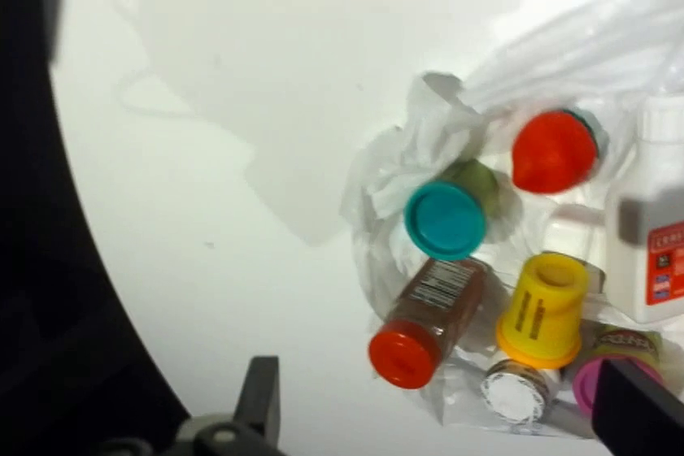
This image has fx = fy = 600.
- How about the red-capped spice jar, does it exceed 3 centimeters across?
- Yes
